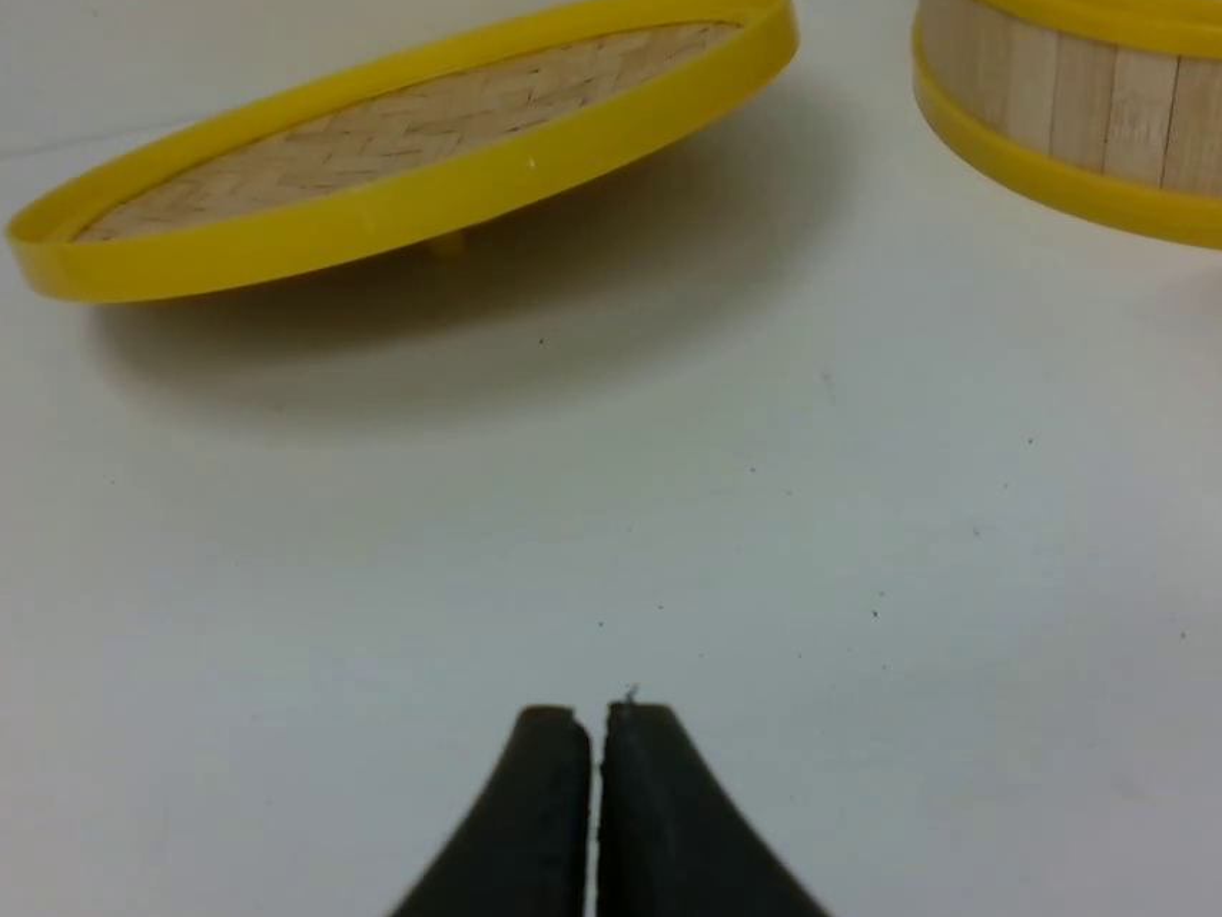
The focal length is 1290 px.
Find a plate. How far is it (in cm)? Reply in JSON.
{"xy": [208, 236], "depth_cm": 31.0}
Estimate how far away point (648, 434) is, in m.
0.358
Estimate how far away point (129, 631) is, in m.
0.330
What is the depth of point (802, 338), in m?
0.381
